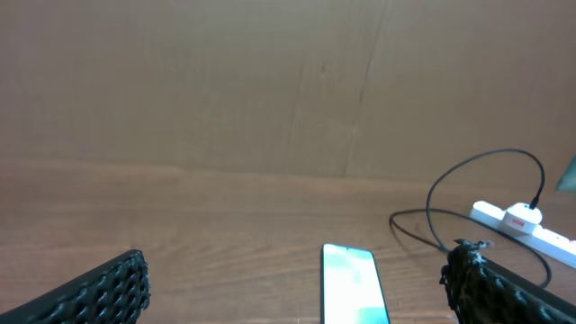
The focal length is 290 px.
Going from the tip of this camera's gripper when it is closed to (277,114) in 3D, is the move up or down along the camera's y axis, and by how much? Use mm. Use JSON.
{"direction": "up", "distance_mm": 135}

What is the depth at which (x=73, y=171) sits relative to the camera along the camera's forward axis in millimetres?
534

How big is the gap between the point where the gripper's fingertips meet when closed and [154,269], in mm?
316

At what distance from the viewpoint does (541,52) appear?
2.224ft

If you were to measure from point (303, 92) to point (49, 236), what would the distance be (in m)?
0.480

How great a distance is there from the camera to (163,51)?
1.748ft

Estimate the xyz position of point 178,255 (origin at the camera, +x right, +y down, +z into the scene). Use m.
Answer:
(-0.143, 0.120, 0.378)

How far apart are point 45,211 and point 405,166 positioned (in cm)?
71.6

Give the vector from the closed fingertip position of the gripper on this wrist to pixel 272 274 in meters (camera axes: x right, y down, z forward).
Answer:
(-0.020, 0.110, 0.280)

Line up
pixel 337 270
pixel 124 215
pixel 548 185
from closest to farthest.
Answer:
1. pixel 337 270
2. pixel 124 215
3. pixel 548 185

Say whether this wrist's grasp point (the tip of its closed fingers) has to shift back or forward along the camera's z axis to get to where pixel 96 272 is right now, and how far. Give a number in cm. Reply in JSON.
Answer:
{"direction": "back", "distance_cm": 2.6}

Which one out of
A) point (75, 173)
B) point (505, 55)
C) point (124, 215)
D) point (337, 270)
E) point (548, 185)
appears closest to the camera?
point (337, 270)

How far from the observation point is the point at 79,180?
50.8 cm

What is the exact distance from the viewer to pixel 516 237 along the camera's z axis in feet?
1.778

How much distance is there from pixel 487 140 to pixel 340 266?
596 mm

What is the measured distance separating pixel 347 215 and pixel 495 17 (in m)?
0.540

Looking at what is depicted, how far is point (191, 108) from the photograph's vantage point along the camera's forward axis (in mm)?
580

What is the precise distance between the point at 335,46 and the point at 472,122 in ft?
1.327

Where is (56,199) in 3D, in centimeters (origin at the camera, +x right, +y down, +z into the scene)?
(-36.0, 5.7, 44.8)

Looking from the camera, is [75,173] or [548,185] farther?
[548,185]

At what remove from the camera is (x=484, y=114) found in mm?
713

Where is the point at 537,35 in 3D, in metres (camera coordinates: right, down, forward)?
(0.568, -0.290, 0.659)

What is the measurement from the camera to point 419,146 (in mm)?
713

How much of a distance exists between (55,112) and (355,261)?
0.589 metres

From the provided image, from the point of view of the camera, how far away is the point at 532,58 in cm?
67.9

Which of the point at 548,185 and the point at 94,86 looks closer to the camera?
the point at 94,86
